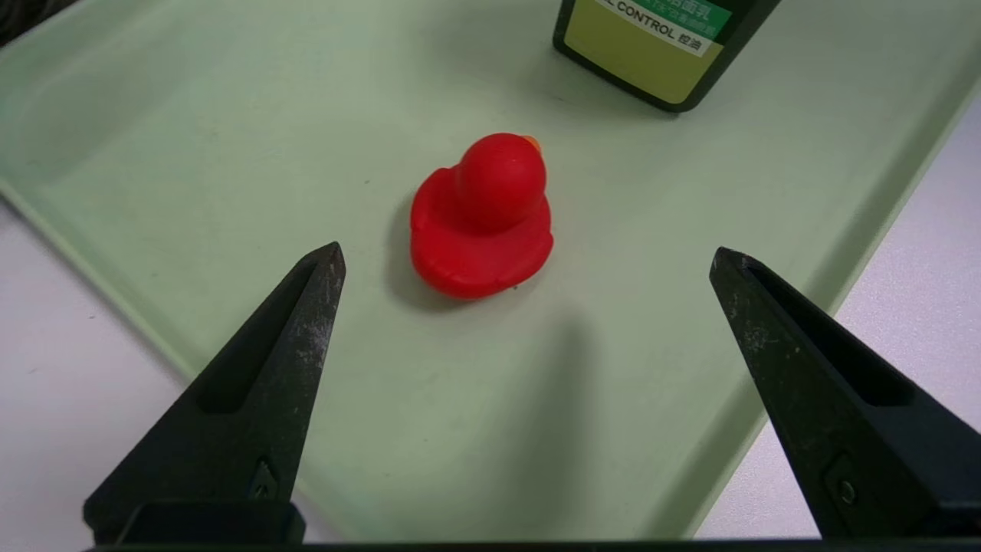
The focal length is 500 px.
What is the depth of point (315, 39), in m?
0.19
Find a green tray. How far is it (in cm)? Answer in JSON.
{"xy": [154, 154], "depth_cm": 16.9}
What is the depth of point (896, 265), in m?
0.18
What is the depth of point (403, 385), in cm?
15.4
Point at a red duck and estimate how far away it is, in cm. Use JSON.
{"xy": [482, 218], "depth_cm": 14.3}
